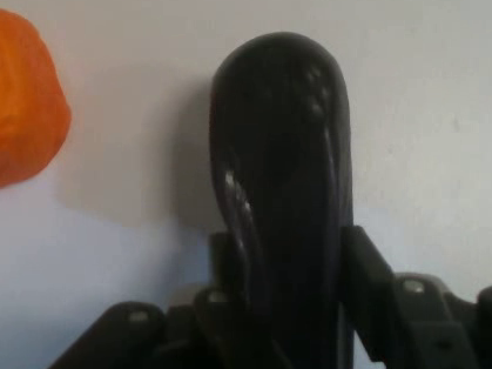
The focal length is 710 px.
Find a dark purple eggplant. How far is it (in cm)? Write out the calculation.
Position in the image: (278, 115)
Edge pixels: (220, 210), (351, 205)
Apparent span = sqrt((351 - 220)^2 + (210 - 205)^2) = 131 px
True span: about 3.4 cm
Distance from the camera = focal length * true span / apparent span = 710 * 3.4 / 131 = 18.4 cm
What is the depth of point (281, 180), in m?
0.18
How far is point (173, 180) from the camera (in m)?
0.24
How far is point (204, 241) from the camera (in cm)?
23.6
